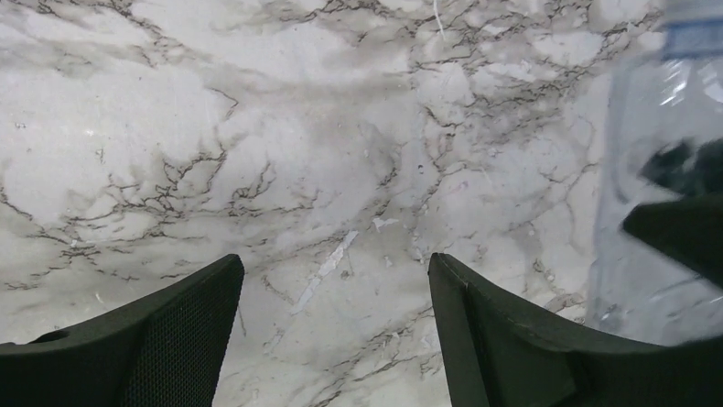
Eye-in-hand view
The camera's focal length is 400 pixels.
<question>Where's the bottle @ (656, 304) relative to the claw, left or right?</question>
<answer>right</answer>
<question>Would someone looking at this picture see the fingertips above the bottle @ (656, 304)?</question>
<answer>yes</answer>
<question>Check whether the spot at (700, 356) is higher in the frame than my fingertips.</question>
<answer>no</answer>
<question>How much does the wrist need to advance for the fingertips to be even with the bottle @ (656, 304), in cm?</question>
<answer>9.4 cm</answer>
